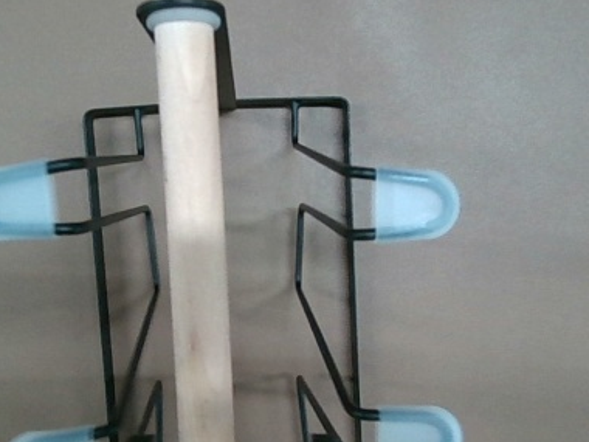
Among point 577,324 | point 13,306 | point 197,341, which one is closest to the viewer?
point 197,341

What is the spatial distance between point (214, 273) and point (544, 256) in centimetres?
24.0

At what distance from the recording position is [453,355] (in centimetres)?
32.1

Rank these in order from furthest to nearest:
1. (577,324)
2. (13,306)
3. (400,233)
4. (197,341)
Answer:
1. (577,324)
2. (13,306)
3. (400,233)
4. (197,341)

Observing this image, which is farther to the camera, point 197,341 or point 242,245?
point 242,245

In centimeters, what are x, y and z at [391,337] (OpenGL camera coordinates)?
(5.1, -6.2, -31.8)

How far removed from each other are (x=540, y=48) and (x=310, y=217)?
0.15 meters

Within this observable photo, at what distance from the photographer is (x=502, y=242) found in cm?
31.9

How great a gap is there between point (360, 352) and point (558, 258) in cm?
11.6

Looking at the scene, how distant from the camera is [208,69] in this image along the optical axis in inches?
5.27

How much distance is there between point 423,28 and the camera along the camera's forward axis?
0.31 meters

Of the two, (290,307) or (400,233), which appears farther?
(290,307)

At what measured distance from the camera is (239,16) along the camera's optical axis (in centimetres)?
30.2

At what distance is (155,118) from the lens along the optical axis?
0.992 ft

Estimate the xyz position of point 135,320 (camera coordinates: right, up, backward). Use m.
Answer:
(-0.083, -0.052, -0.307)

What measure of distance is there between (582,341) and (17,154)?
0.31 m

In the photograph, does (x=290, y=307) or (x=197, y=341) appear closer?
(x=197, y=341)

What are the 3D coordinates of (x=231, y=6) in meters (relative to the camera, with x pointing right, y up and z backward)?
(-0.032, 0.106, -0.301)

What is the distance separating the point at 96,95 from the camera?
29.9 cm

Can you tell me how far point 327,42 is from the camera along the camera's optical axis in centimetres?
30.6

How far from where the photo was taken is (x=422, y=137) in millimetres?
312

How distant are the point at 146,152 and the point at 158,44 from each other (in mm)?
176

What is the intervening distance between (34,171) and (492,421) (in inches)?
10.79
